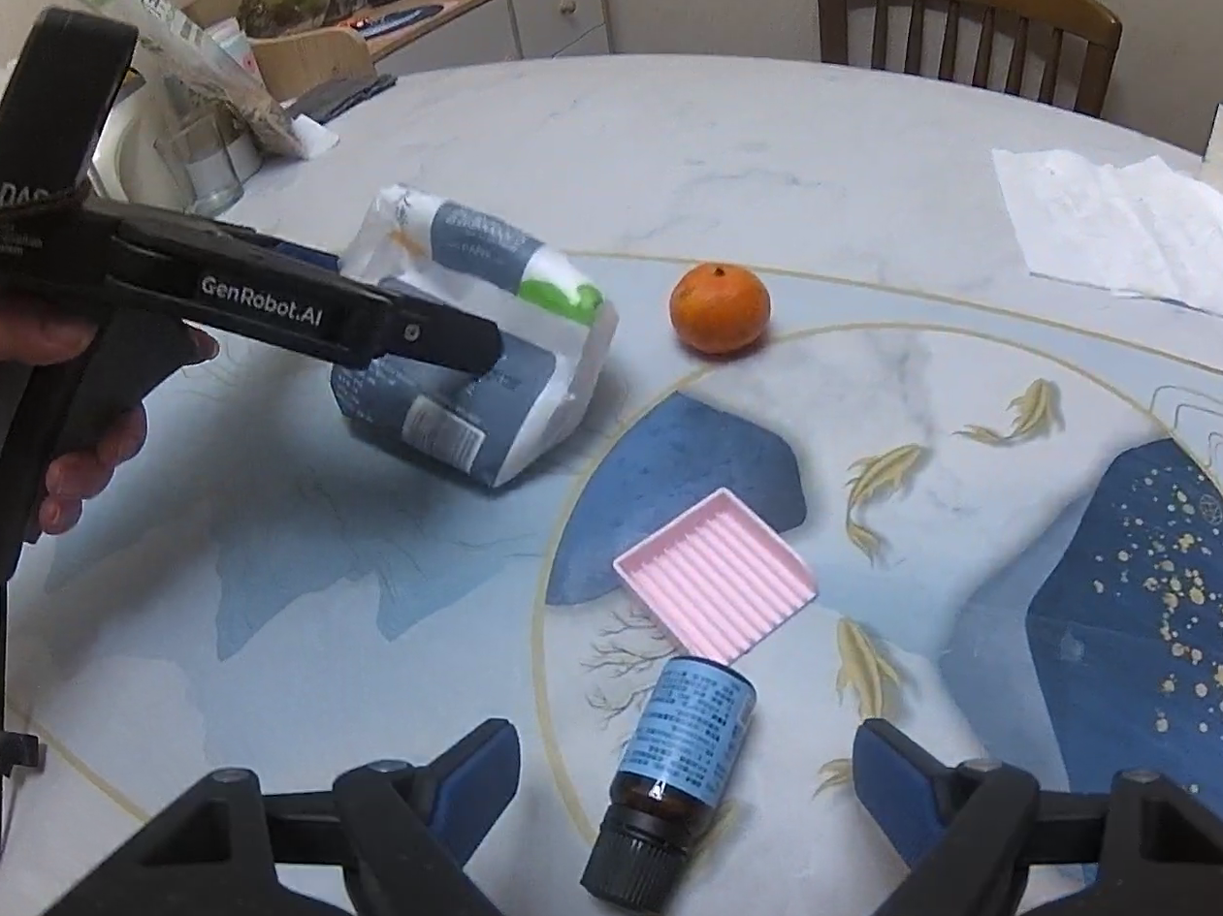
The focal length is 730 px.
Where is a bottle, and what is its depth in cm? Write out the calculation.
Position in the image: (673, 784)
Edge pixels: (618, 765), (720, 805)
Span in the image = sqrt((720 - 618)^2 + (805 - 765)^2) = 110 px
True span: about 2.5 cm
Distance = focal length * true span / span in the image = 730 * 2.5 / 110 = 16.6 cm
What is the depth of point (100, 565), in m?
0.238
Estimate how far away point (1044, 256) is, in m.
0.296
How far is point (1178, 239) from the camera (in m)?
0.305
